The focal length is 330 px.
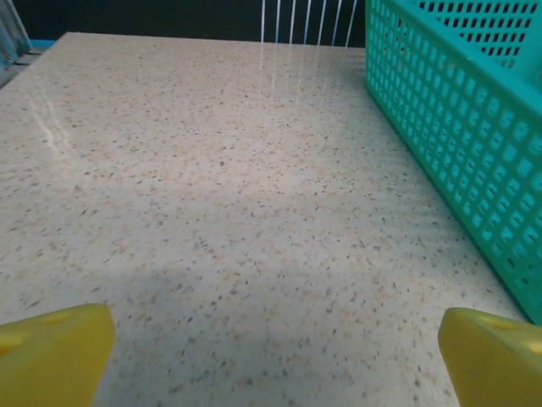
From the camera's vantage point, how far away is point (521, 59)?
1.200 feet

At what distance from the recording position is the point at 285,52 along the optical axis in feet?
1.33

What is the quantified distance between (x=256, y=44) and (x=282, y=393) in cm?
39.6

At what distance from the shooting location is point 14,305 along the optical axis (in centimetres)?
17.0

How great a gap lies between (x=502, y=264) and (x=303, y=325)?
121 millimetres

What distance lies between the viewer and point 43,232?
20.3 cm

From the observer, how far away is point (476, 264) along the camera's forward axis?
204 millimetres

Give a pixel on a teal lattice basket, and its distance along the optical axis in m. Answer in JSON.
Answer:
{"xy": [457, 143], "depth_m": 0.202}

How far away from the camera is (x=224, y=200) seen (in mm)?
230

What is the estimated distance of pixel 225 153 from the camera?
266 mm

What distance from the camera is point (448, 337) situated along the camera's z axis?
0.09 m

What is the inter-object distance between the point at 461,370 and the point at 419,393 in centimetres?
8.5

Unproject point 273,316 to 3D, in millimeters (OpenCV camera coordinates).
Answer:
(1, 60, 174)

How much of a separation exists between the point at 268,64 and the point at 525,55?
0.29m

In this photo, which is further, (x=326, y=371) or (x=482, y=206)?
(x=482, y=206)

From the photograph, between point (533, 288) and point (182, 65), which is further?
point (182, 65)

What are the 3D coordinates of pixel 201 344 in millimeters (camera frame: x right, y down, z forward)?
(-34, 70, 162)

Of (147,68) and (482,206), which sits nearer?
(482,206)
